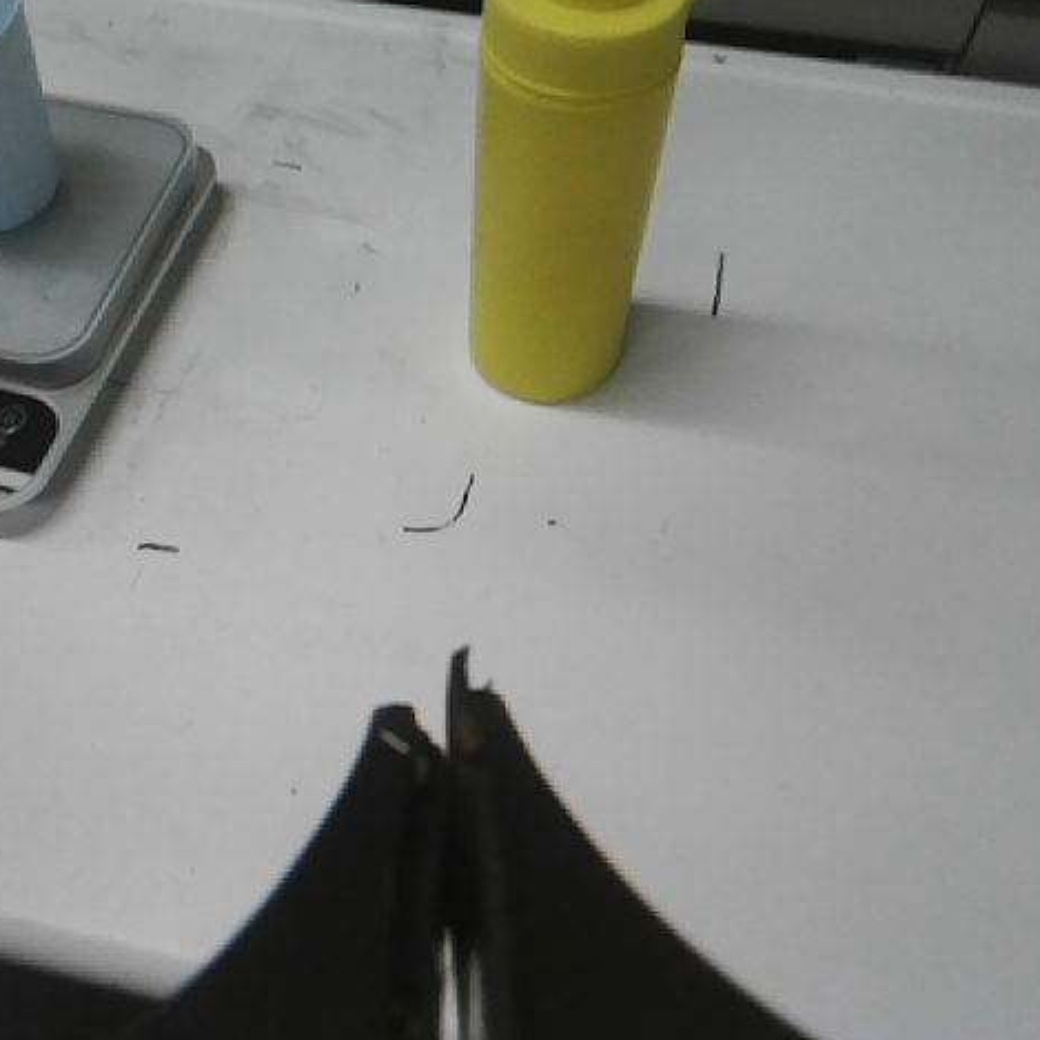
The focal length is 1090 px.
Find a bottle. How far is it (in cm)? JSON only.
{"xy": [584, 56], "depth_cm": 31.2}
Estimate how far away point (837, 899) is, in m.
0.334
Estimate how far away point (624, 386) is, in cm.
44.8
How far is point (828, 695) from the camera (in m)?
0.371
